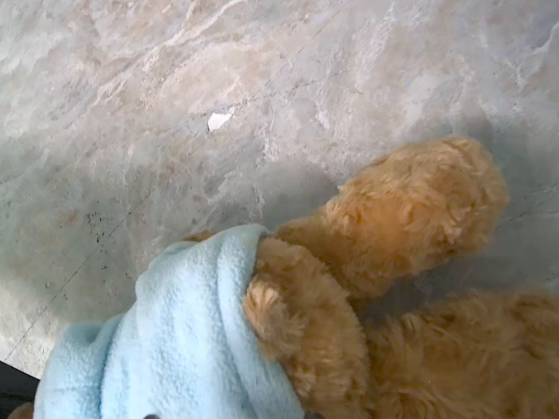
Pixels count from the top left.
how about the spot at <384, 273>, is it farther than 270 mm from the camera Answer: no
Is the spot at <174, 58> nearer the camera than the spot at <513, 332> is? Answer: no
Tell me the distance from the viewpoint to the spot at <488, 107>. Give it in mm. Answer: 229 mm
